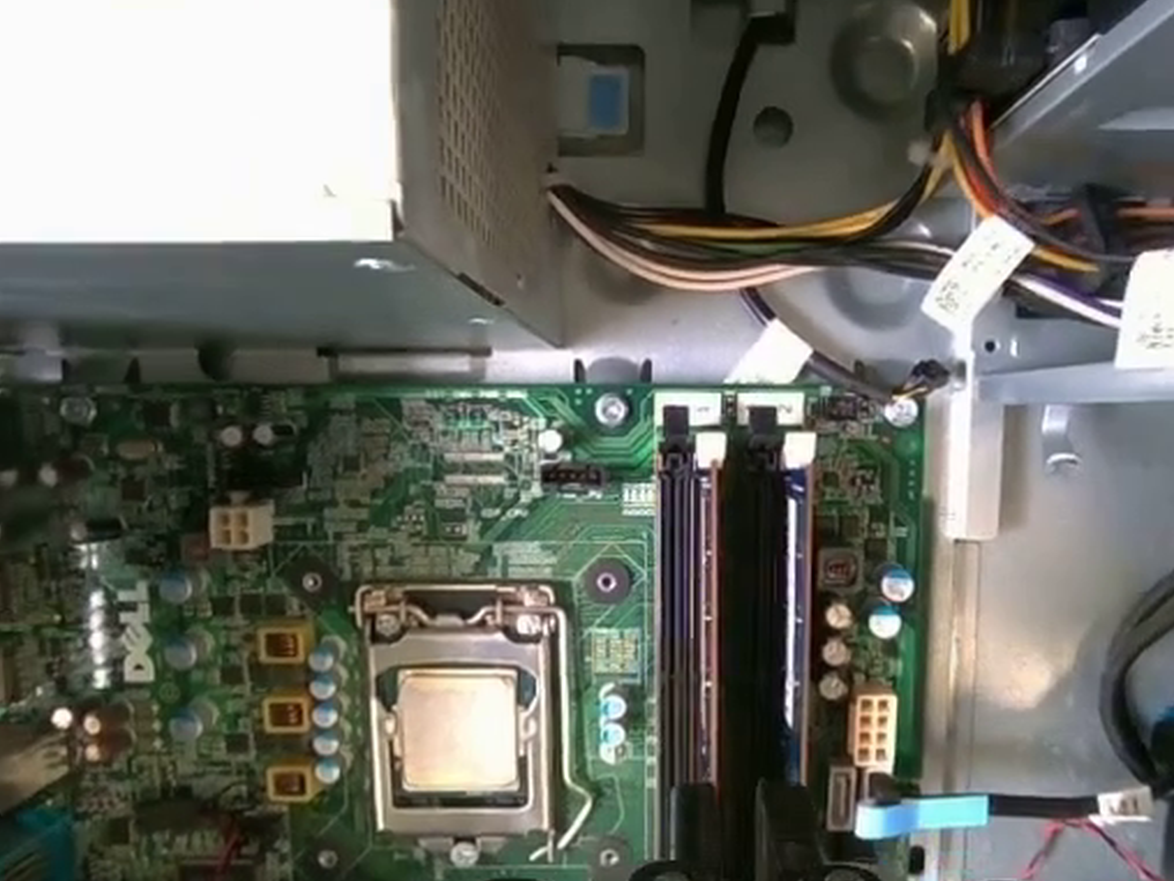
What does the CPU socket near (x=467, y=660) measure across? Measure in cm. 5 centimetres
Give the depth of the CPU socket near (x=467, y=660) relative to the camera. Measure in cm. 23 centimetres
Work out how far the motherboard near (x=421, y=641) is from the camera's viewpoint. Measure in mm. 229 millimetres
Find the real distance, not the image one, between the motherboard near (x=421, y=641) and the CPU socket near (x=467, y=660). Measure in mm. 12 millimetres
